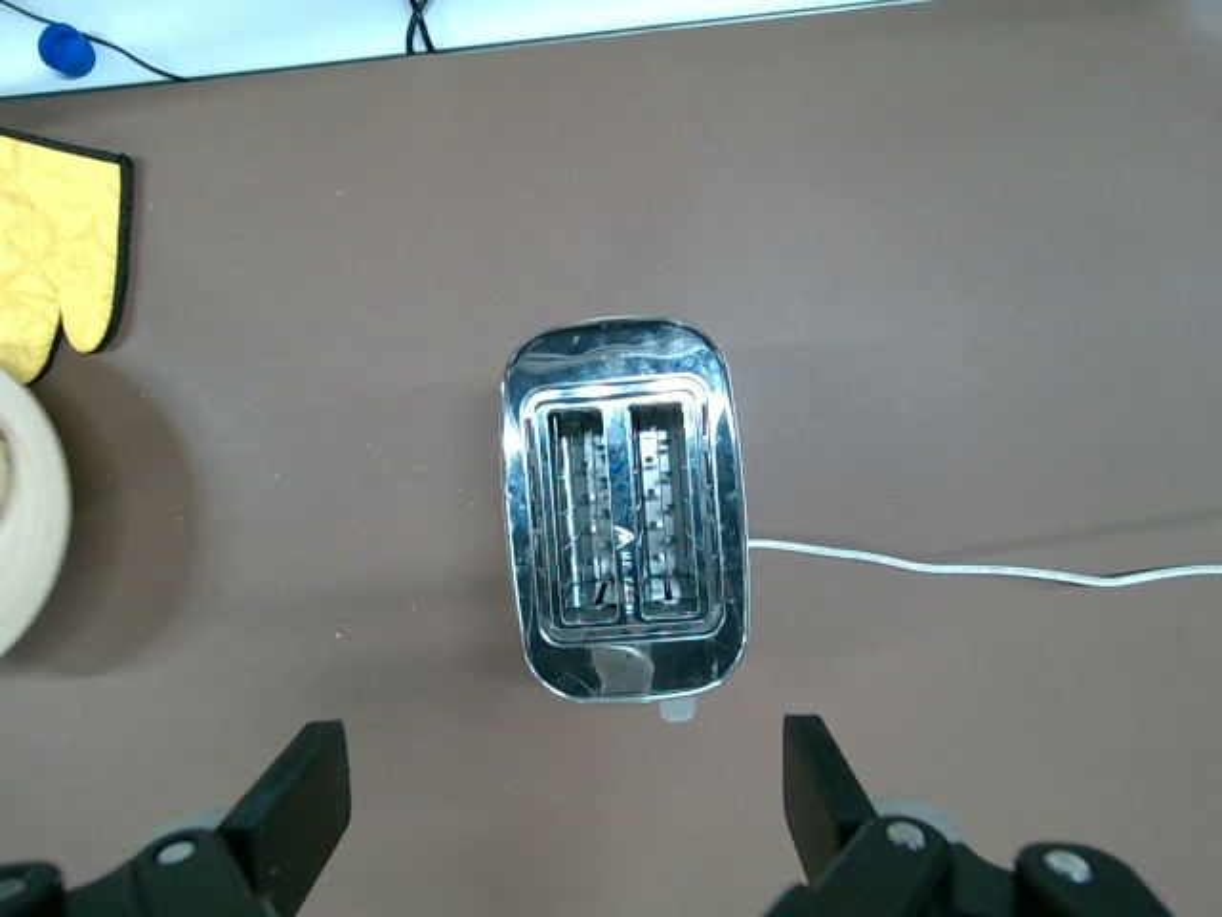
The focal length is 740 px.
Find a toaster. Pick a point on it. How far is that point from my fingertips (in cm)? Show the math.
Where the fingertips would meet: at (567, 730), depth ≈ 16.4 cm
Toaster: at (627, 512), depth ≈ 47.5 cm
Forward = object depth - fingertip depth = 47.5 - 16.4 = 31.1 cm
Right of the fingertips ≈ 1.8 cm
Down from the fingertips ≈ -2.7 cm
Straight-line distance = sqrt(forward^2 + right^2 + down^2) = sqrt(31.1^2 + 1.8^2 + (-2.7)^2) = 31.3 cm
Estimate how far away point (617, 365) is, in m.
0.474
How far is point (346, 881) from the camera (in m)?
0.674
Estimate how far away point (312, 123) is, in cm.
66.9
